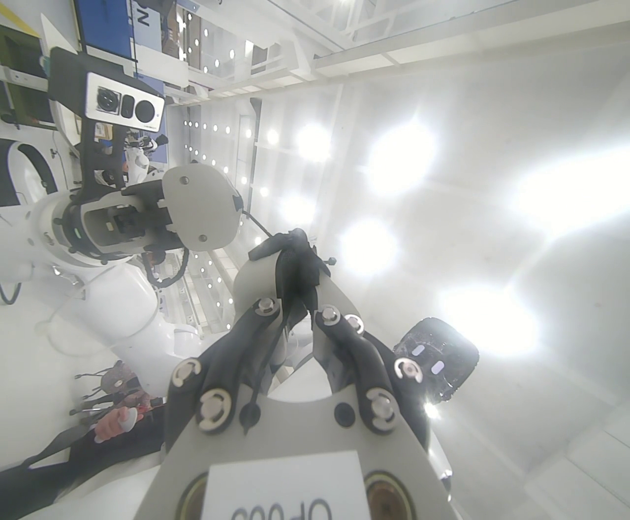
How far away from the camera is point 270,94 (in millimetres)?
5599

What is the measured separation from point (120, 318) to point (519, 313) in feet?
13.581

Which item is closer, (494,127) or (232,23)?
(494,127)

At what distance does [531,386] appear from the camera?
2967 mm

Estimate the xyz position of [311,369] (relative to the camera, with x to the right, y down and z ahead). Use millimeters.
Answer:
(17, 212, 418)

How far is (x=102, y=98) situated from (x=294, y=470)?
0.243 meters

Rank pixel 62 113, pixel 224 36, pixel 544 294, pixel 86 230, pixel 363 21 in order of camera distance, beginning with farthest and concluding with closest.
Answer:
1. pixel 224 36
2. pixel 363 21
3. pixel 544 294
4. pixel 62 113
5. pixel 86 230

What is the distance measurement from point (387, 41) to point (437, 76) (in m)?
1.244

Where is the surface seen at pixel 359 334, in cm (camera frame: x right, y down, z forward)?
(2.3, 3.1, 8.9)

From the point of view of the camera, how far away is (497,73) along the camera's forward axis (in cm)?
280.7

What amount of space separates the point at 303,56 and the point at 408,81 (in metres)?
2.432

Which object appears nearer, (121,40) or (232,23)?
(121,40)

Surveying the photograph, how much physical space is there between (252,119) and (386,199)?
4.380m

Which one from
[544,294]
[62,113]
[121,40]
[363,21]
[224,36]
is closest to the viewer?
[62,113]

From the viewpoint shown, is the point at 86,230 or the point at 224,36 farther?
the point at 224,36

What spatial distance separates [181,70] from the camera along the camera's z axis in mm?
4965

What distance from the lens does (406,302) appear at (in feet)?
12.809

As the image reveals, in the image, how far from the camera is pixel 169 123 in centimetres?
611.6

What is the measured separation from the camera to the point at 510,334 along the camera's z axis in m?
3.040

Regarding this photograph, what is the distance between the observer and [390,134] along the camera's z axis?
3871 mm

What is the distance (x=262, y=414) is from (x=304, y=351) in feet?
1.620

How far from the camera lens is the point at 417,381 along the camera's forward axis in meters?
0.072

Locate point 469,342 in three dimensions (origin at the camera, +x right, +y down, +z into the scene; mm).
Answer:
(402, 205, 531)
